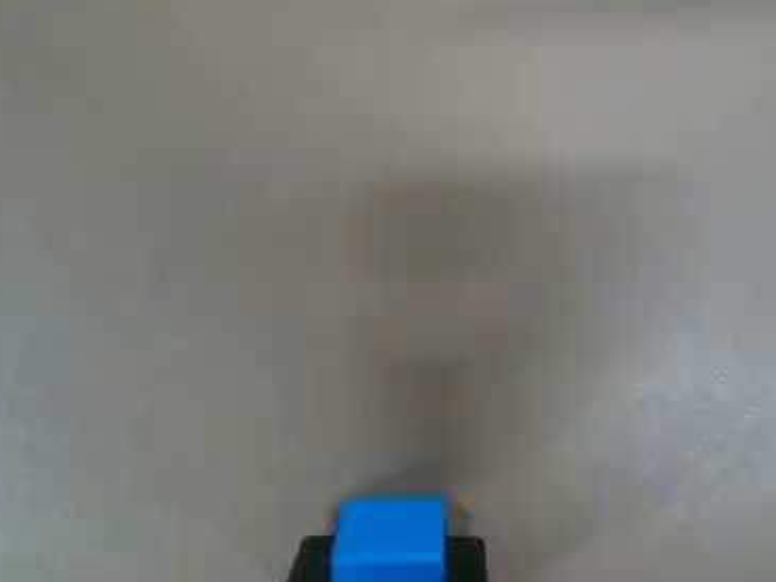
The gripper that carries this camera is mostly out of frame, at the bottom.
(1) Is the blue cube near [391, 542] less than 5 centimeters from where the fingers end? (Y/N)
Solution: Y.
